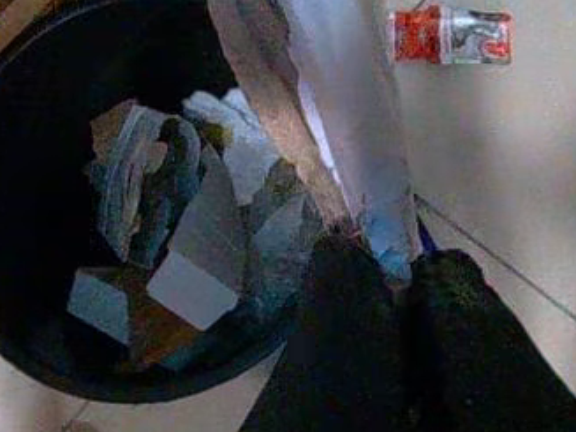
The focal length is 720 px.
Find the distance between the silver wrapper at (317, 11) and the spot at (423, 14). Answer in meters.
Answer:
~0.683 m
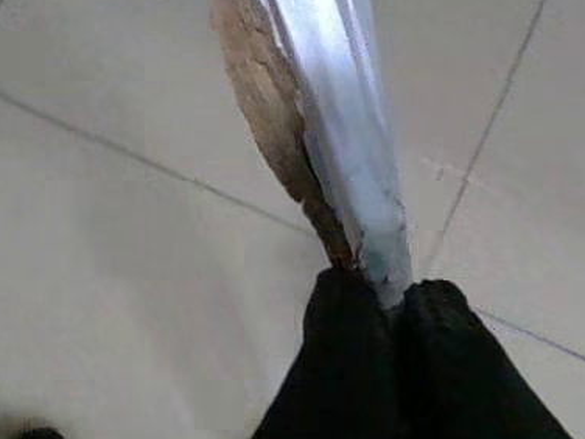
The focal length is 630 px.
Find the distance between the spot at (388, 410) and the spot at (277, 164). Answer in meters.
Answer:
~0.049 m
